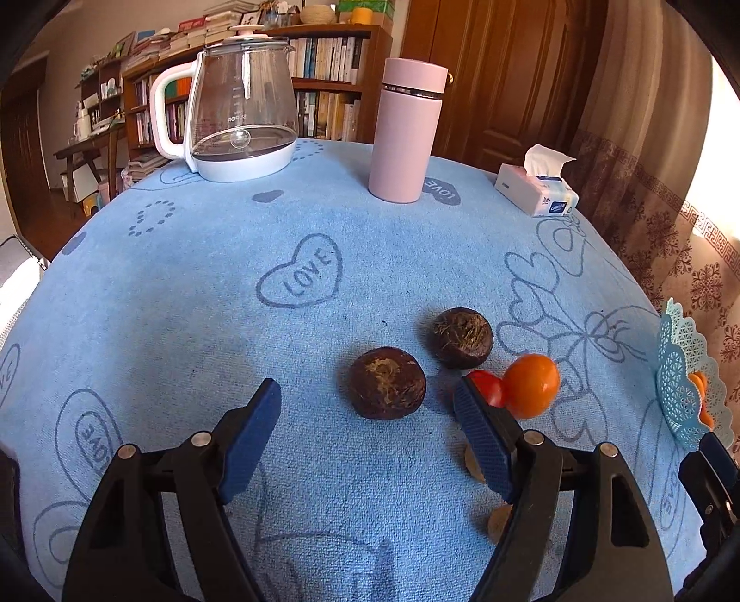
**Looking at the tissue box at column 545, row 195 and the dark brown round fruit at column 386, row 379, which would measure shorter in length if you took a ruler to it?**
the dark brown round fruit

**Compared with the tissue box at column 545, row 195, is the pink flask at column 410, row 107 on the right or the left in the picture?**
left

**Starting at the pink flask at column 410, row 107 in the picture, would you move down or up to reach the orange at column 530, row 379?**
down

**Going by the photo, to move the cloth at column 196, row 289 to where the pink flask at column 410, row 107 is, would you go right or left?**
right

